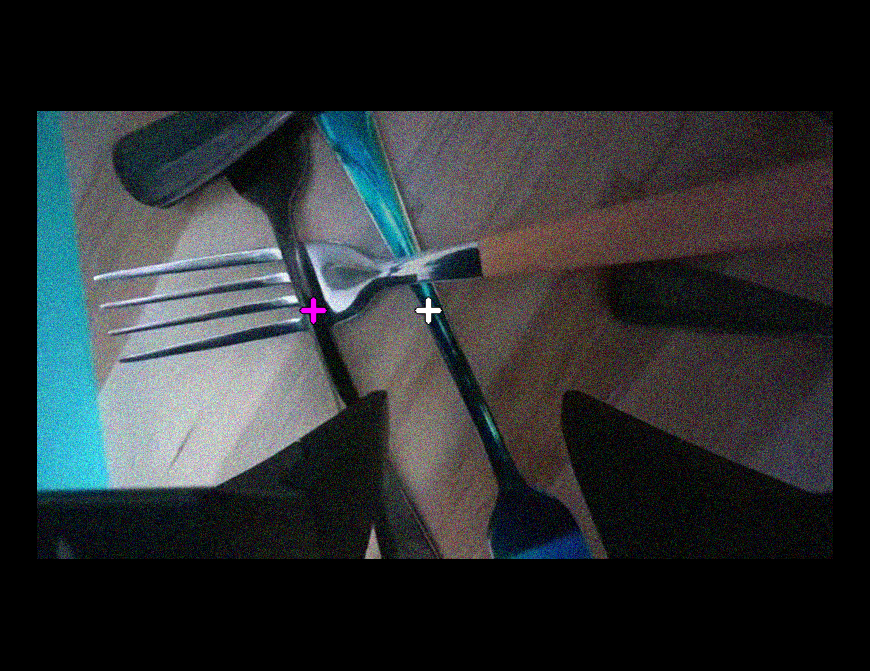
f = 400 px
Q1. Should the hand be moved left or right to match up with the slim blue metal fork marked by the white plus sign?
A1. left

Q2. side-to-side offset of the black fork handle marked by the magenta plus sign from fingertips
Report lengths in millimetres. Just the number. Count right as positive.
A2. -47

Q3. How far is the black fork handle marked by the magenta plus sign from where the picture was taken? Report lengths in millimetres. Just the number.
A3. 118

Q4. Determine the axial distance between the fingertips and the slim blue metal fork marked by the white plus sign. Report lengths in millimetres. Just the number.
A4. 14

